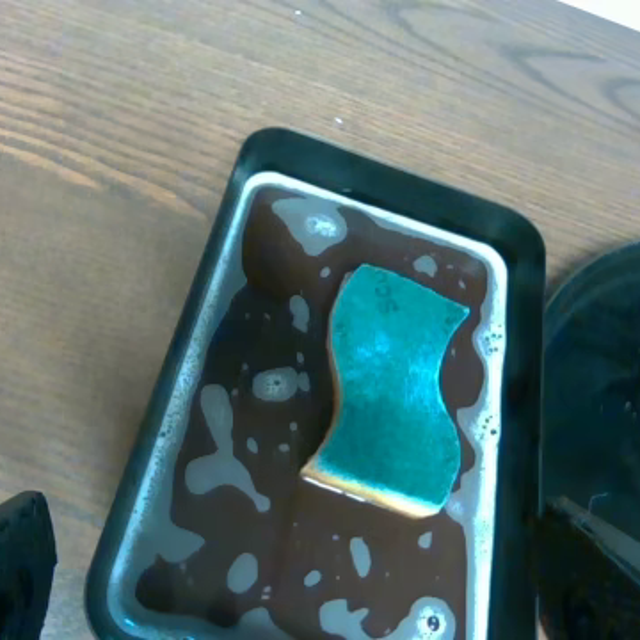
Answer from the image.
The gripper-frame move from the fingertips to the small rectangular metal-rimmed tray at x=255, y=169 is 24 mm left, 2 mm up and 274 mm forward.
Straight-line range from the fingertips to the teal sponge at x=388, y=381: 196 mm.
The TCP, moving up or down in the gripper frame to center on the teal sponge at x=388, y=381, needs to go 80 mm down.
